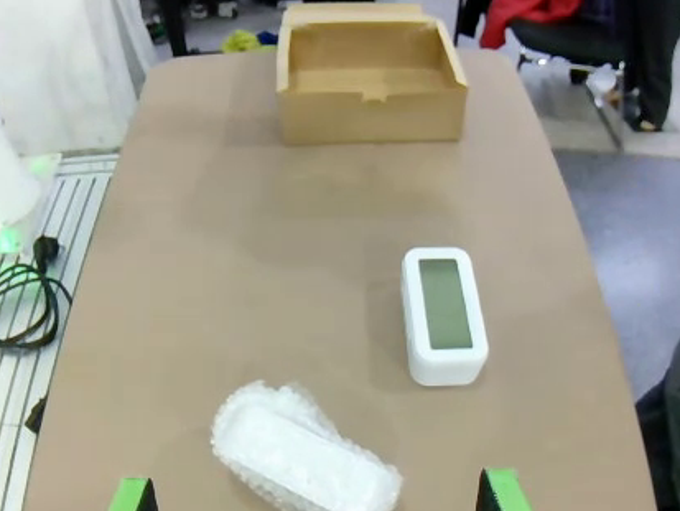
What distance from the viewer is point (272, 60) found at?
953mm

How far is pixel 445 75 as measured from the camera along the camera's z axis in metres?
0.840

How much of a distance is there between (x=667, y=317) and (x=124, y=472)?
173.7 cm

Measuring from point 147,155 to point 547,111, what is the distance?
201.2cm

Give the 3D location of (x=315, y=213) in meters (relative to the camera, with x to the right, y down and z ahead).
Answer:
(-0.029, -0.050, 0.715)

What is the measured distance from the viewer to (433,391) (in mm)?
561

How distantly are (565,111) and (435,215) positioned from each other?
1969 mm

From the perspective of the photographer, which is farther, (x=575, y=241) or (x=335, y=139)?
(x=335, y=139)

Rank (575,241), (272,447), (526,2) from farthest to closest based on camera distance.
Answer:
(526,2) > (575,241) > (272,447)

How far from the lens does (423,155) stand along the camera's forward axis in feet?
2.579

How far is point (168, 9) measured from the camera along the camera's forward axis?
2.085m

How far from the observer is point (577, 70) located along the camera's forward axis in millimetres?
2523

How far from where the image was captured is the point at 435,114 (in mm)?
769

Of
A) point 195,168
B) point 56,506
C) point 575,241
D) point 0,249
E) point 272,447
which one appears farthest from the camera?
point 0,249

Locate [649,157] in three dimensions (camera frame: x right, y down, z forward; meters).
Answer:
(1.267, -0.426, 2.222)

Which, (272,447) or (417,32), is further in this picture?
(417,32)

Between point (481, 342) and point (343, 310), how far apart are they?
15.4 cm

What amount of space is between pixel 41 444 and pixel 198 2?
2.746m

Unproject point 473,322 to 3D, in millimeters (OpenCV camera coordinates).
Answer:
(126, 61, 556)

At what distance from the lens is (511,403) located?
1.806 feet

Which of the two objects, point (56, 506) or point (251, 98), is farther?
point (251, 98)

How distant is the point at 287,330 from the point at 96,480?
0.242 meters

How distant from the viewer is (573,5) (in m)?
2.107
